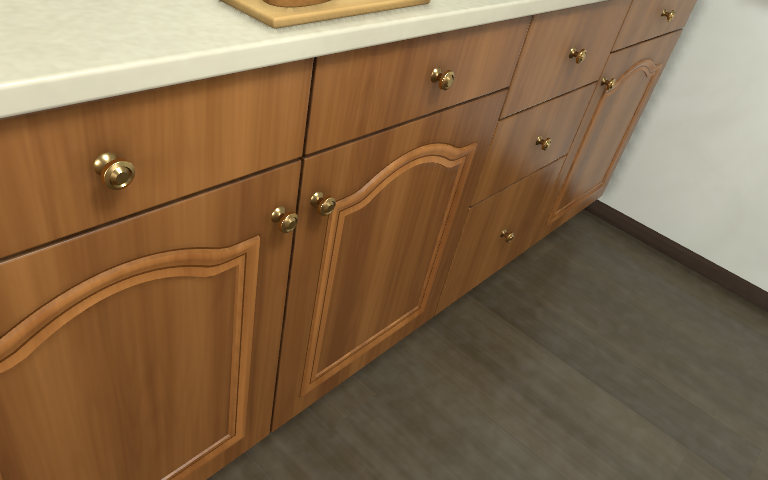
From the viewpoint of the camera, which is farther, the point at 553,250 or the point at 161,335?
the point at 553,250

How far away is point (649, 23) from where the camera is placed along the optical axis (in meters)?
1.477

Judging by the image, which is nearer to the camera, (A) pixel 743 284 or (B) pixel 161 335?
(B) pixel 161 335

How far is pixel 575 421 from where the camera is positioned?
1377 millimetres

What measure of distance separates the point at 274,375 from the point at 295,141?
0.446 meters

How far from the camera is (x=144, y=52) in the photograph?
51.5 cm

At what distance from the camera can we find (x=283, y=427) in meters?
1.222

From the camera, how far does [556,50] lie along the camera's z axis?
1148 mm

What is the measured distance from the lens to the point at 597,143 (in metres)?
1.694

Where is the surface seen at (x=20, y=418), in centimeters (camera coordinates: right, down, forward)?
(-38.4, 18.9, 62.7)

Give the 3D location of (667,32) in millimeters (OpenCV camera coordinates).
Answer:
(780, -571, 1633)

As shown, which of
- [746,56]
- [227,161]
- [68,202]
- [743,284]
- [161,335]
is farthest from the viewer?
[743,284]

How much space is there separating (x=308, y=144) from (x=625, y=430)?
107.8 cm

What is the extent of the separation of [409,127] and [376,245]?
0.731ft

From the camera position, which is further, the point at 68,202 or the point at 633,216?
the point at 633,216

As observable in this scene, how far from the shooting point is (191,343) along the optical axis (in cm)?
77.8

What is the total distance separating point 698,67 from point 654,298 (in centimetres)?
70.2

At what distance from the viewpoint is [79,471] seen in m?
0.745

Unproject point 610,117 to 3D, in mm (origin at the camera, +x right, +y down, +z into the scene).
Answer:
(631, -342, 1654)

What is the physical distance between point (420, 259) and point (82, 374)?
26.72 inches

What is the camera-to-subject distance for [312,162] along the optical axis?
767mm

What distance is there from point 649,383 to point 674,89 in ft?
2.990

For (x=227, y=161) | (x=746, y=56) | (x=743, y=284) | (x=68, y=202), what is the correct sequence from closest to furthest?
(x=68, y=202), (x=227, y=161), (x=746, y=56), (x=743, y=284)
